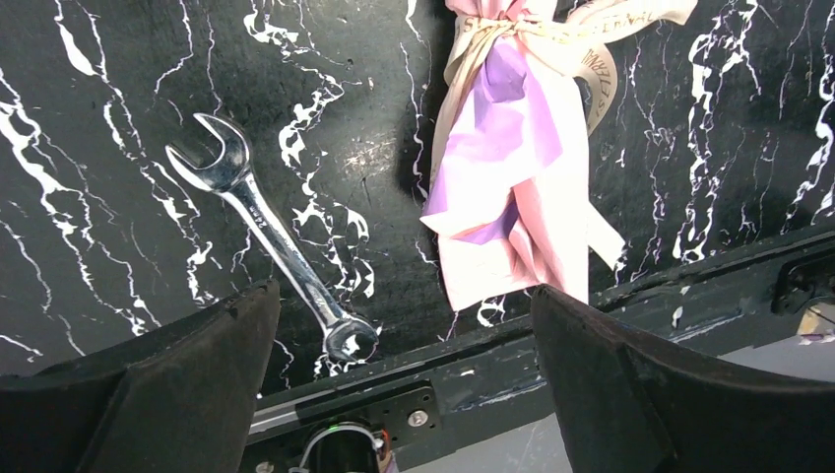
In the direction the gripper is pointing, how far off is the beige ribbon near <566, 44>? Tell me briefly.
Estimated 0.162 meters.
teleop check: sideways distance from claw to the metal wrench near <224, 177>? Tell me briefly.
Looks like 0.121 meters left.
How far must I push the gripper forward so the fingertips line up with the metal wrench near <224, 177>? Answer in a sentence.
I'd say 0.132 meters.
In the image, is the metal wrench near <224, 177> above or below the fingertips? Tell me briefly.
The metal wrench near <224, 177> appears above the fingertips in the image.
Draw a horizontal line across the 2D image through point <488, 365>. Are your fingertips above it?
Yes.
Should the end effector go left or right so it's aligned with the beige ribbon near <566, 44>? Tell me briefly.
Right!
